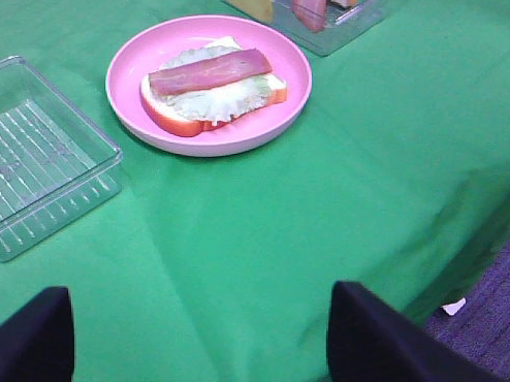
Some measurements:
<question>Side offset from my fingertips to the bacon strip located at [217, 71]? Tell me briefly.</question>
<answer>Probably 2.5 cm right.</answer>
<question>Which direction and how far sideways to align the fingertips with the green cloth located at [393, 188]? Tell me briefly.</question>
<answer>18.0 cm right to line up with the green cloth.</answer>
<question>How far in the gripper's pointing direction does the bacon strip located at [217, 71] lie beyond the fingertips? Tell me briefly.</question>
<answer>About 42.6 cm, forward only.</answer>
